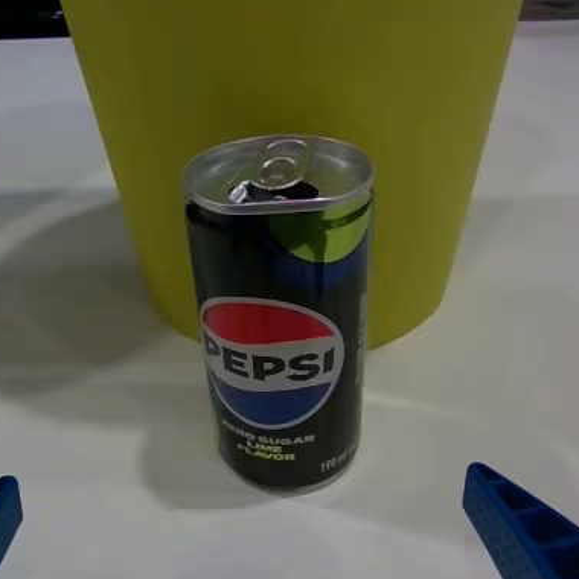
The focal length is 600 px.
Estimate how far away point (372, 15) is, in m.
0.171
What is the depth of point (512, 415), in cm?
21.9
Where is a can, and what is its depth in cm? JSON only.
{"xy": [279, 255], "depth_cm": 14.7}
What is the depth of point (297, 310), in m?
0.156
